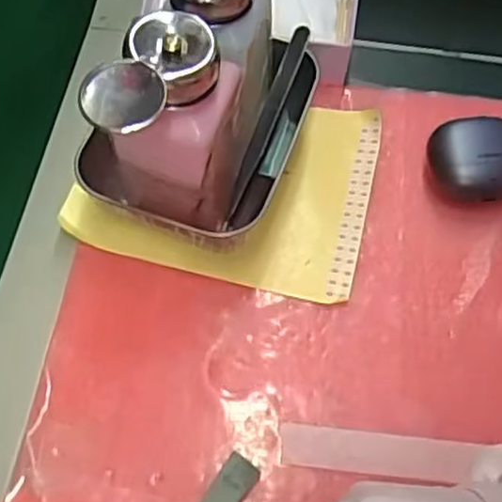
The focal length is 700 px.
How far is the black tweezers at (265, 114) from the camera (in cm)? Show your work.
Edge pixels: (304, 26), (227, 222)
Actual size parallel to the image plane ≈ 11.9 cm
Size in pixels = sqrt((304 - 227)^2 + (222 - 26)^2) = 211 px
Depth = focal length * actual size / size in pixels = 700 * 11.9 / 211 = 39.5 cm
